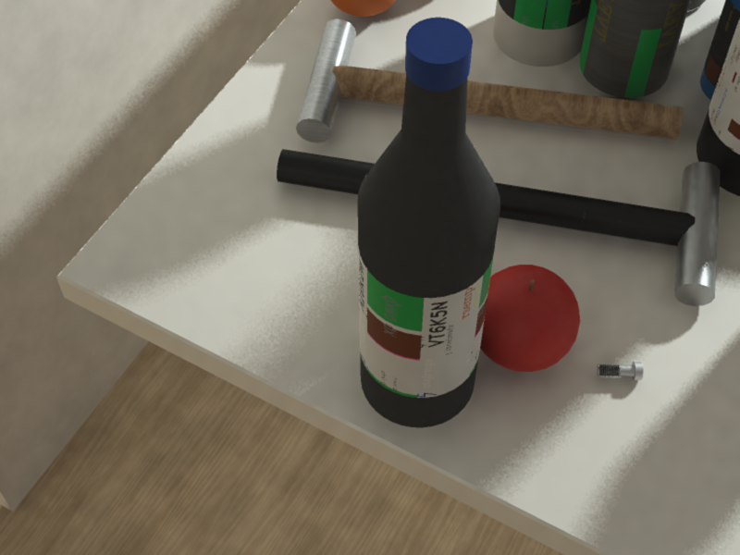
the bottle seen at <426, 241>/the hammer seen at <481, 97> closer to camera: The bottle
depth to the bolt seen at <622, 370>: 752 mm
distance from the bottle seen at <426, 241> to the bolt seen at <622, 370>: 233 mm
